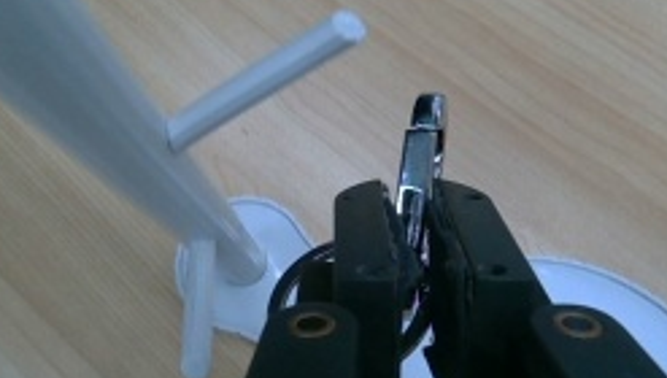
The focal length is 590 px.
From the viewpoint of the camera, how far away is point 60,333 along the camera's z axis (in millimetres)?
260

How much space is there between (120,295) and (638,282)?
0.228 meters

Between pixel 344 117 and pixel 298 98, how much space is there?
2.5cm

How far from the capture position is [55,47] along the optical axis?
0.091 meters

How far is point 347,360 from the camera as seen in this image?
65 mm

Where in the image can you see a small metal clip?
[422,141]

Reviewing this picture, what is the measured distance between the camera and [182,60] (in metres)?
0.301

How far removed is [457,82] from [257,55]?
0.331 ft

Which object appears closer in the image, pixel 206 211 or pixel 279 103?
pixel 206 211

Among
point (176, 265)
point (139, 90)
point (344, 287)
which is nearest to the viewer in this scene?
point (344, 287)

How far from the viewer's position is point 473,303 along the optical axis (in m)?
0.077

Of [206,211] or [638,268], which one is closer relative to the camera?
[206,211]

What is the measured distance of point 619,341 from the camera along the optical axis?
67mm

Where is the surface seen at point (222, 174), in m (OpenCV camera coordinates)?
(-0.052, -0.007, 0.279)

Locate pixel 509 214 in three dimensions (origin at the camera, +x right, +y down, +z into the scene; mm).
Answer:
(79, 12, 262)

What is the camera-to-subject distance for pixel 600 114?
274 millimetres

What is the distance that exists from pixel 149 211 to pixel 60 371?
14.5cm

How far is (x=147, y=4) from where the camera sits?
1.030 ft
